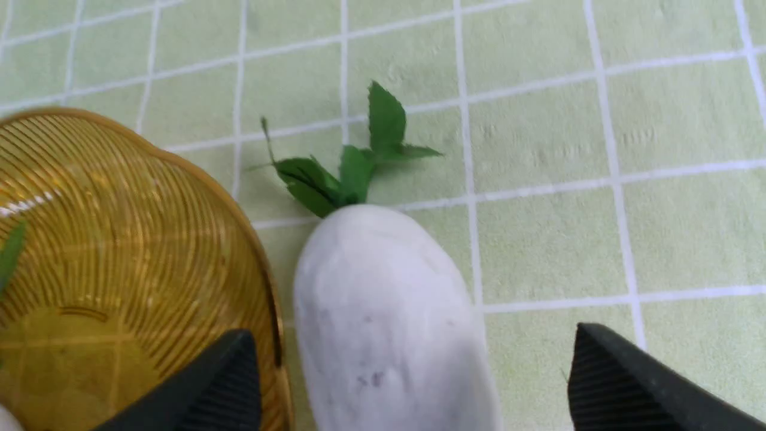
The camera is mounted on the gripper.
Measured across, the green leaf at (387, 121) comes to 14 millimeters.
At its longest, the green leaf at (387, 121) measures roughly 23 millimeters.
